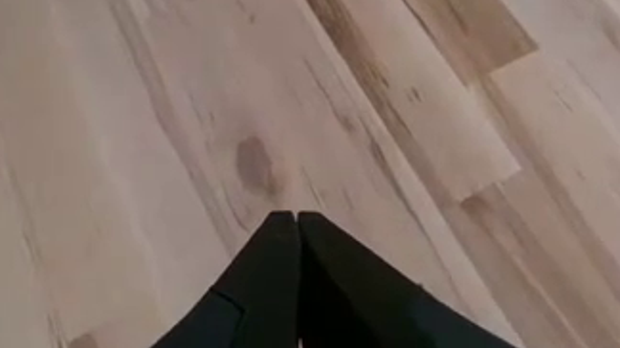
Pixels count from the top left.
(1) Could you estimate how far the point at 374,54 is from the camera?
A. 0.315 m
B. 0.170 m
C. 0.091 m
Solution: A
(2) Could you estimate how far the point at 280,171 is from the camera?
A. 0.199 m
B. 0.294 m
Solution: B
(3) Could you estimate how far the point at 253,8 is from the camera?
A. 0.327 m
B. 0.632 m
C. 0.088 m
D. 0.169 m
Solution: A
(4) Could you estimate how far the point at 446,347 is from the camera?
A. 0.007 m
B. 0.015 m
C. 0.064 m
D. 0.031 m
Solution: C
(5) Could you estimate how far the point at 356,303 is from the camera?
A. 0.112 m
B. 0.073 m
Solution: B
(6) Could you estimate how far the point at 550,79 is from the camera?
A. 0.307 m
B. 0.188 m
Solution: A
